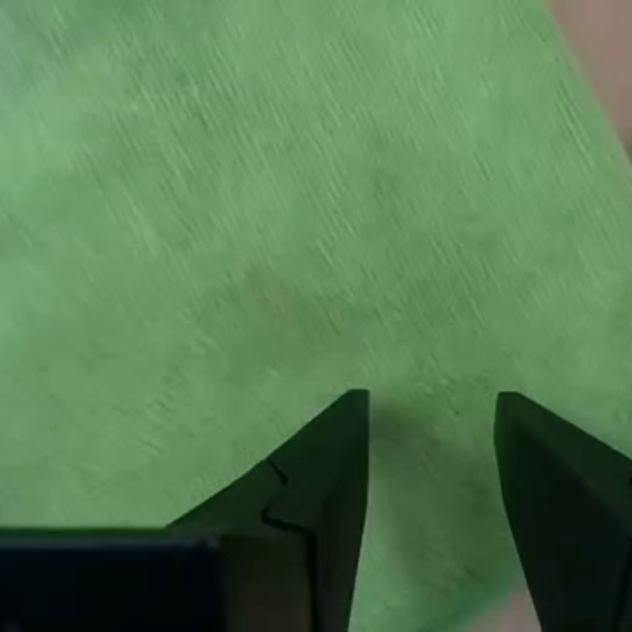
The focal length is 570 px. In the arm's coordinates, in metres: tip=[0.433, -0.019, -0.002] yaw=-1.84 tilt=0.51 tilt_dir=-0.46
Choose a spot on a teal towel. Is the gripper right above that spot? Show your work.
Teal towel: at (204, 211)
Going straight down, the gripper lands at: (437, 419)
Error right in the picture ≈ -0.048 m
Error up in the picture ≈ 0.042 m
Picture right, in the arm's axes = (cos(yaw), sin(yaw)) = (cos(-1.84), sin(-1.84)) = (-0.266, -0.964)
Picture up, in the arm's axes = (-sin(yaw), cos(yaw)) = (0.964, -0.266)
Move = error right * picture right + error up * picture up = -0.048 * (-0.266, -0.964) + 0.042 * (0.964, -0.266) = (0.053, 0.035) m
New position = tip + move = (0.433, -0.019) + (0.053, 0.035) = (0.486, 0.016) m
Distance to move = sqrt(0.053^2 + 0.035^2) = 0.064 m
Lined up (within 0.02 m)? 0.064 >= 0.02, so no
